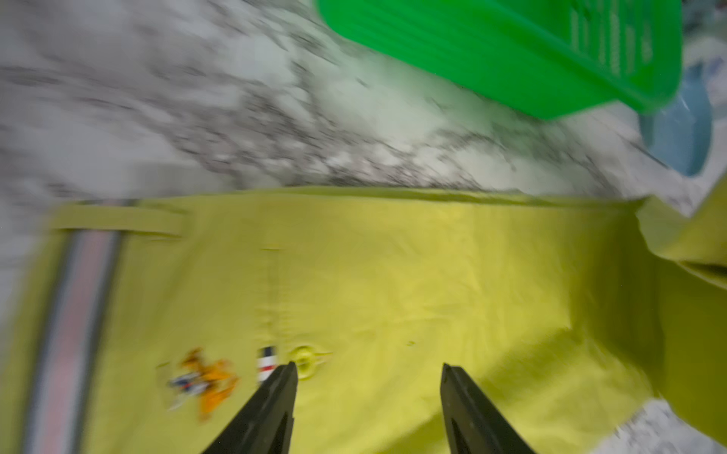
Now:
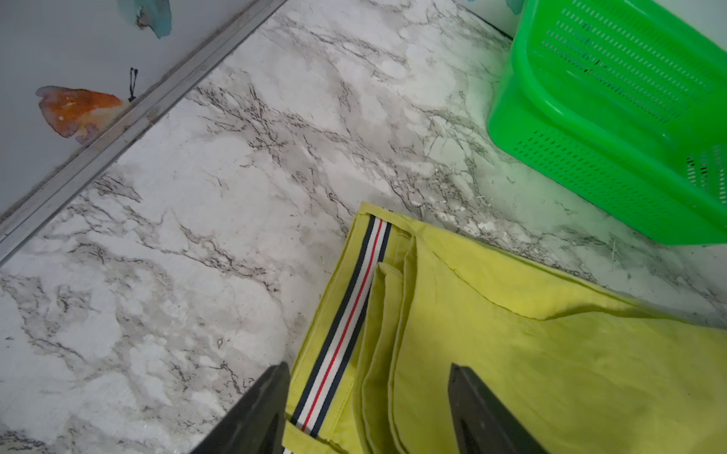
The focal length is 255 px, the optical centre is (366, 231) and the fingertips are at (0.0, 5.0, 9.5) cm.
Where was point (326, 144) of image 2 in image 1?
[12, 94]
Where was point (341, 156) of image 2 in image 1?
[55, 112]
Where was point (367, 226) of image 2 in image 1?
[59, 251]
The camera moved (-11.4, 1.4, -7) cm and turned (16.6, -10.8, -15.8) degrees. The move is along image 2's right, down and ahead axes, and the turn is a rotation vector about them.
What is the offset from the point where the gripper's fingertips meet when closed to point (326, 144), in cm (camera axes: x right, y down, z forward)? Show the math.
In image 1: (12, 94)
Lens distortion: small
Corrected for the turn = (12, 94) rotated by (-16.6, 10.8, 15.8) degrees = (180, 135)
Disparity in x = 180 − 326 = -146 px
Pixels from centre = 180 − 366 = -186 px
Depth = (focal length × move right − pixels from centre × move ahead) / disparity = (255 × (-11.4) − (-186) × (-7)) / (-146) = (-2907 − 1302) / (-146) = -4209 / (-146) = 28.8 cm
Right of the camera ≈ -4.5 cm
Down from the camera ≈ -9.2 cm
From the fingertips = (right, down, depth) − fingertips = (-4.5, -9.2, 28.8) − (0.0, 5.0, 9.5) = (-4.5, -14.2, 19.3) cm
If I closed now, would that point be between the fingertips? no
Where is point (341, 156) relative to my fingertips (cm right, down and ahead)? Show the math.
In image 1: (55, 112)
Lens distortion: small
Corrected for the turn = (55, 112) rotated by (-16.6, 10.8, 15.8) degrees = (199, 151)
Disparity in x = 199 − 341 = -142 px
Pixels from centre = 199 − 366 = -167 px
Depth = (focal length × move right − pixels from centre × move ahead) / disparity = (255 × (-11.4) − (-167) × (-7)) / (-142) = (-2907 − 1169) / (-142) = -4076 / (-142) = 28.7 cm
Right of the camera ≈ -2.9 cm
Down from the camera ≈ -7.9 cm
From the fingertips = (right, down, depth) − fingertips = (-2.9, -7.9, 28.7) − (0.0, 5.0, 9.5) = (-2.9, -12.9, 19.2) cm
If I closed now, would that point be between the fingertips? no
